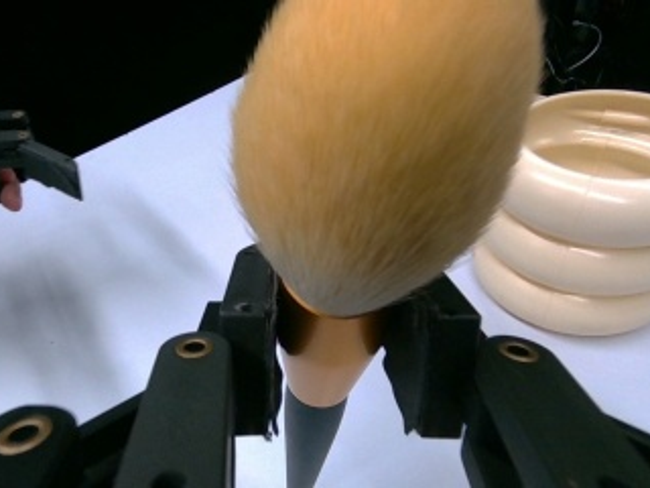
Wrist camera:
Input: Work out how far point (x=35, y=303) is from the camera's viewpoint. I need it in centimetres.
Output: Point (x=35, y=303) has a depth from the camera of 32.0 cm.
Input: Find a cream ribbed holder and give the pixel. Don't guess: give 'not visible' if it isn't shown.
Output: (x=600, y=210)
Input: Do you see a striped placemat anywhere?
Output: Nope.
